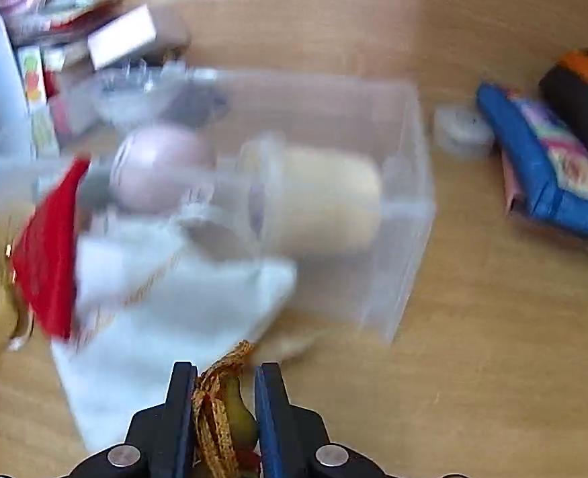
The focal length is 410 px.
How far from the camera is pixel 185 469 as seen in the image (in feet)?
0.232

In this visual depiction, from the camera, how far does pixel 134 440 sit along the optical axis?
0.077 m

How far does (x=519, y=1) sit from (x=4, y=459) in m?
0.517

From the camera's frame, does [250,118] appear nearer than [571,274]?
No

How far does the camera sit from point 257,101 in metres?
0.302

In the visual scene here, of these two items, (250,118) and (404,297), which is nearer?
(404,297)

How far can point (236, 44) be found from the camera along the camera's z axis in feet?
1.282

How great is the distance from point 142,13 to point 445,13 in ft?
0.928

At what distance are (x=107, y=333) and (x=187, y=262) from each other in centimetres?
4.4

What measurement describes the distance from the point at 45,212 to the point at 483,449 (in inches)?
8.44

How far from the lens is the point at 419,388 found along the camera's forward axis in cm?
17.6

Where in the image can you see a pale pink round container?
(160,163)

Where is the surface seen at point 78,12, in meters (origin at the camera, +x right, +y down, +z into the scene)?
(-0.180, -0.209, 0.294)

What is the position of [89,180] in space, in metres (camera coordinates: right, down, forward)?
(-0.095, -0.029, 0.178)

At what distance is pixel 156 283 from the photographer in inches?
5.84

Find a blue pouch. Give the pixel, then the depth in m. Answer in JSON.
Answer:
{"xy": [557, 163], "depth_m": 0.241}

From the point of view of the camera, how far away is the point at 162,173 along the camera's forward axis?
0.167m

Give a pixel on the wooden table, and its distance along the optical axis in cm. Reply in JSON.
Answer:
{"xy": [529, 400], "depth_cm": 17.0}

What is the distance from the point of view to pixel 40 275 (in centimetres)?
15.1

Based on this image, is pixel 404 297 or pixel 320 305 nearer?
pixel 404 297
